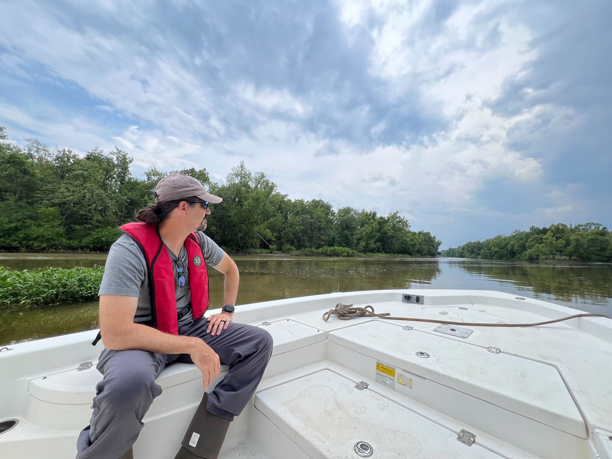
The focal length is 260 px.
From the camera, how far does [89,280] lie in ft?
17.3

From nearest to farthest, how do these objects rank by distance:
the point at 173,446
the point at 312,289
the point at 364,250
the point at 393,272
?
the point at 173,446
the point at 312,289
the point at 393,272
the point at 364,250

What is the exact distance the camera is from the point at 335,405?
117 centimetres

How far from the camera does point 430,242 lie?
2712 inches

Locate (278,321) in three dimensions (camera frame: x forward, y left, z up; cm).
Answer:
(188, 20, -65)

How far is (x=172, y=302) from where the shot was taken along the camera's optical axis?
3.58 feet

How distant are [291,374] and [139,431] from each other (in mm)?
740

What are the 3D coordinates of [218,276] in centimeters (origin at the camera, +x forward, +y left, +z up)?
(931, 311, -167)

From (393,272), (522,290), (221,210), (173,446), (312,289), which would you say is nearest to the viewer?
(173,446)

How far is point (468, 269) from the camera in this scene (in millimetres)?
23781

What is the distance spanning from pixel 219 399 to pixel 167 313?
0.40 meters

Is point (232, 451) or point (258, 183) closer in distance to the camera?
point (232, 451)

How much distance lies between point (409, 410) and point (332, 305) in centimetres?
128

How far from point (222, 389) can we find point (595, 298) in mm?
13019

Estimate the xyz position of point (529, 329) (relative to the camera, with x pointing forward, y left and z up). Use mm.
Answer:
(1851, -1568, -705)

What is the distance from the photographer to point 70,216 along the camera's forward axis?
22188 millimetres

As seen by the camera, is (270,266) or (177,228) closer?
(177,228)

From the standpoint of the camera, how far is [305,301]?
2.24 metres

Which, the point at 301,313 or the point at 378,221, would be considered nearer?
the point at 301,313

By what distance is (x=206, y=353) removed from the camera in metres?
0.98

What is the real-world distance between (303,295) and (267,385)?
645cm

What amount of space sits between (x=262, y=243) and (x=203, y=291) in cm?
3283

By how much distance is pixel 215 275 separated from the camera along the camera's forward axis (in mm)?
9680
